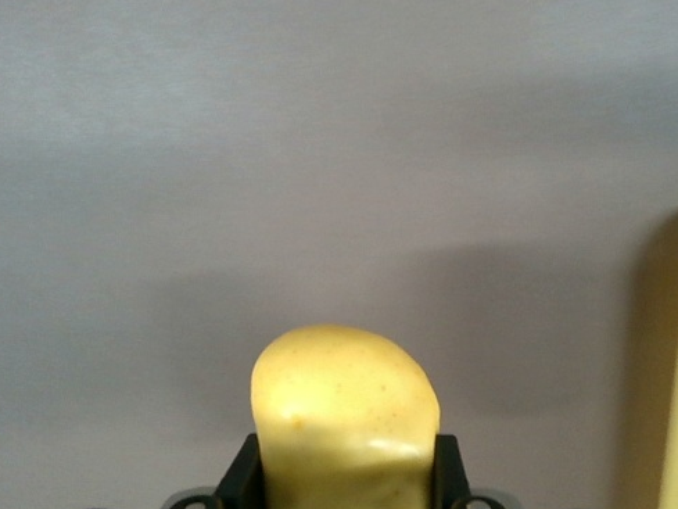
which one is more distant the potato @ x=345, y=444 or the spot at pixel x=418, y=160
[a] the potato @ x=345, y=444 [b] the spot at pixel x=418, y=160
[b]
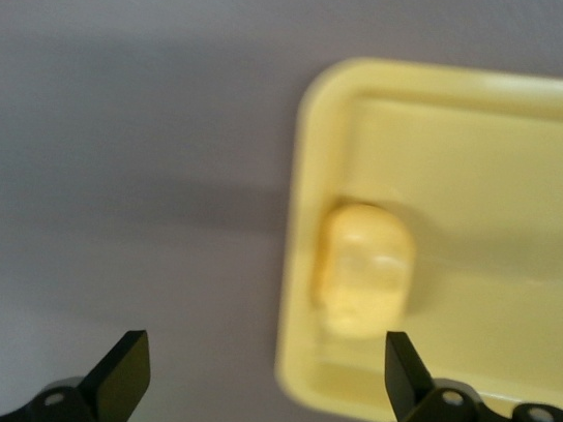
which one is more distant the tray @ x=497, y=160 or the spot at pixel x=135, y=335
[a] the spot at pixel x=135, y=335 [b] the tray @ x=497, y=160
[b]
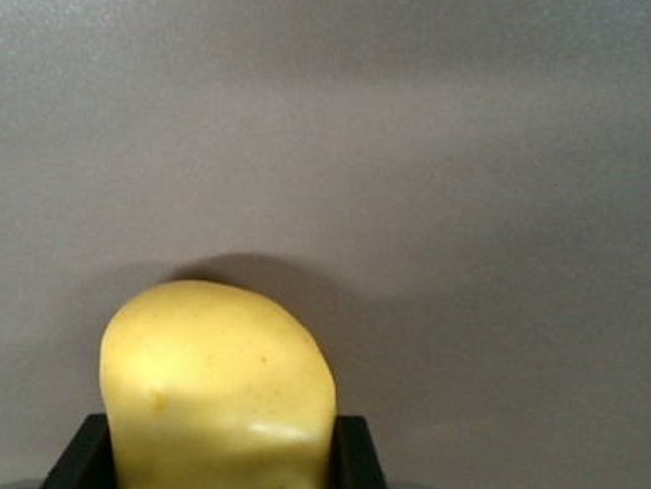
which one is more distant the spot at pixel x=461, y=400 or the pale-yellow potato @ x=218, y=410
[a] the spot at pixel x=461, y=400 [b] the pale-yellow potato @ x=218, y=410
[a]
